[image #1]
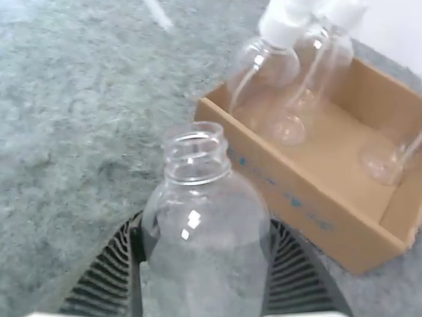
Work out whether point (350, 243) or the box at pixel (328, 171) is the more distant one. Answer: the box at pixel (328, 171)
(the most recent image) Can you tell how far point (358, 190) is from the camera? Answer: around 26 cm
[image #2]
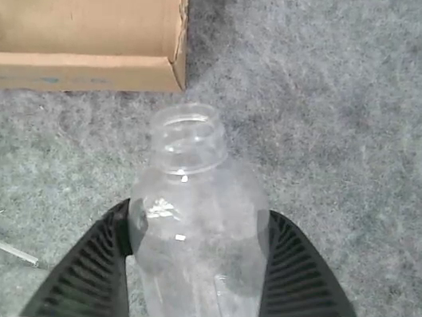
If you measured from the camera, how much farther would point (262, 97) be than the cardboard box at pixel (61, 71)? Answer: around 4 cm
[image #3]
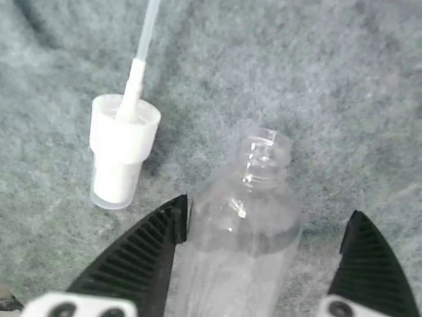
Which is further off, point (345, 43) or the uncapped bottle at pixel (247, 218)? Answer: the uncapped bottle at pixel (247, 218)
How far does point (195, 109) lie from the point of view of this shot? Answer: around 12 cm
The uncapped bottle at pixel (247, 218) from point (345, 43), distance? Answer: around 8 cm
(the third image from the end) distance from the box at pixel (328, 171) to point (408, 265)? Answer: around 9 cm
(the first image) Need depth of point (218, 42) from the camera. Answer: around 34 cm
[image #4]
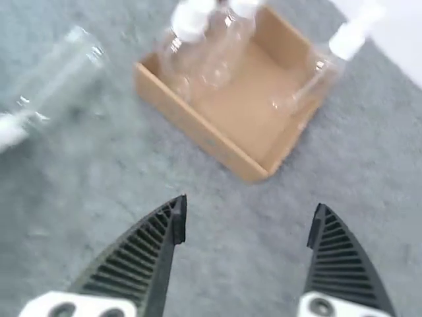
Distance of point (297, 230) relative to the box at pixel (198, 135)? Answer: around 15 cm
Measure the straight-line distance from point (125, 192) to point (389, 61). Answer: around 39 cm
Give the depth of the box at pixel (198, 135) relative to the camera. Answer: around 30 cm
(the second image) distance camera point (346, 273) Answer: around 19 cm
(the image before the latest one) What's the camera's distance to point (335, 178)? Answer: around 13 cm
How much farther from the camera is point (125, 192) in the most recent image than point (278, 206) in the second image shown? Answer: 9 cm
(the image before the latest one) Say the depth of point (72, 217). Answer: around 15 cm
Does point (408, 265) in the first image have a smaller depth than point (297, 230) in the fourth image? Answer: yep
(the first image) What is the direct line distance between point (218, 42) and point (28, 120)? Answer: around 19 cm
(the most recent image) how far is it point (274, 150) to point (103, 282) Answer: around 25 cm
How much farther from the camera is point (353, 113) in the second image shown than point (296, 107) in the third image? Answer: 8 cm
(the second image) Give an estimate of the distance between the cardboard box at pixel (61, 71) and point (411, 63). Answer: around 18 cm
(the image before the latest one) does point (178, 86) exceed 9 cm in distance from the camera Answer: yep
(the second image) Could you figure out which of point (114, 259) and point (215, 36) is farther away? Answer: point (215, 36)
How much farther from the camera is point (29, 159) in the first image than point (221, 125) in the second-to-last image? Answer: 11 cm
